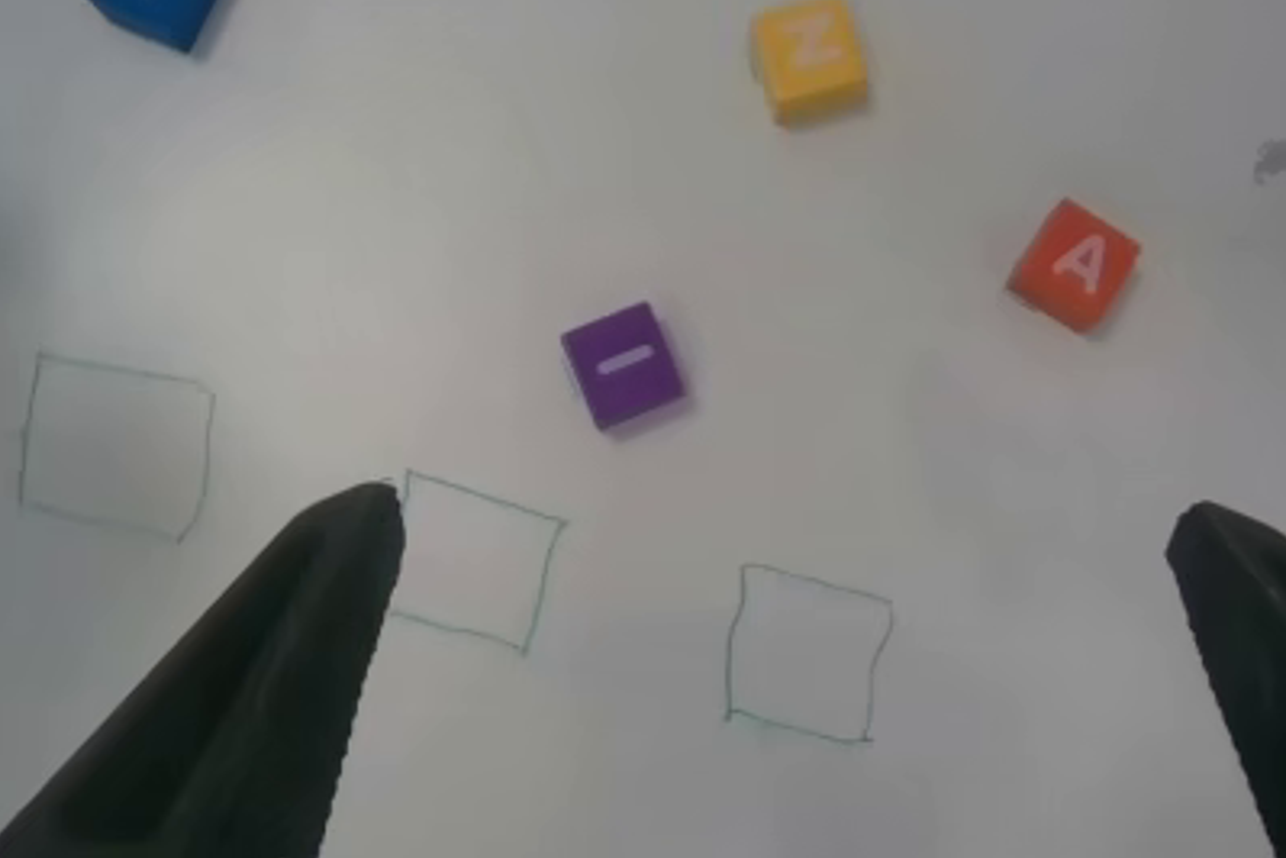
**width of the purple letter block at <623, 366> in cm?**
3.0

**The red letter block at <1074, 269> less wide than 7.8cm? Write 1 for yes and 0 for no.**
1

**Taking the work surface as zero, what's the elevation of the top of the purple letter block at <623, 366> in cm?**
1.6

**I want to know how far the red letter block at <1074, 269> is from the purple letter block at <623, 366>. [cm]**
14.5

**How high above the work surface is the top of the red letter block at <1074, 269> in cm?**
1.6

